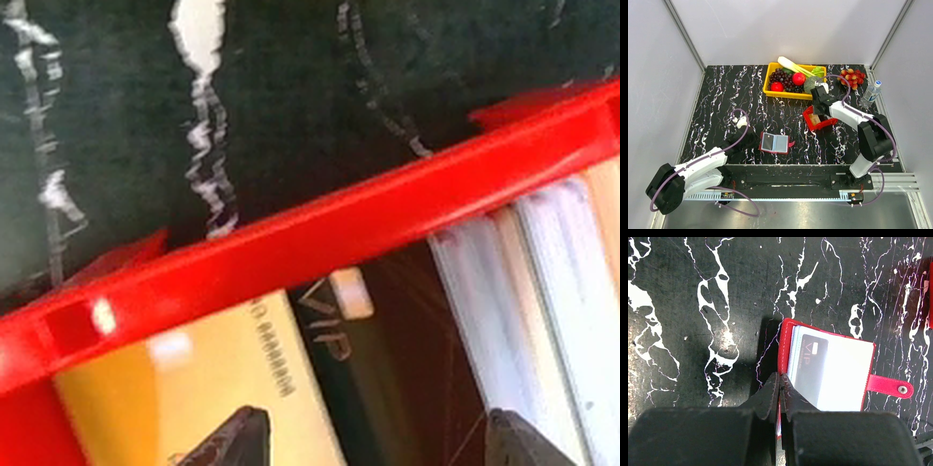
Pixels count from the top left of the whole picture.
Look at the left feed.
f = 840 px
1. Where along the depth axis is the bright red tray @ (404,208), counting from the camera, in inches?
Roughly 5.0 inches.
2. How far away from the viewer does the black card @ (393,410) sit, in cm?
Roughly 19.0 centimeters.
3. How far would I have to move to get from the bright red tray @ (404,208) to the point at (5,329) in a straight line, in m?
Roughly 0.061 meters.
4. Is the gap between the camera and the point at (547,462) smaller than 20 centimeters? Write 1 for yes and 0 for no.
1
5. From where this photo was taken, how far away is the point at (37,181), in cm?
Roughly 19.9 centimeters.
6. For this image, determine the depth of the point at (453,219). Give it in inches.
Roughly 5.0 inches.
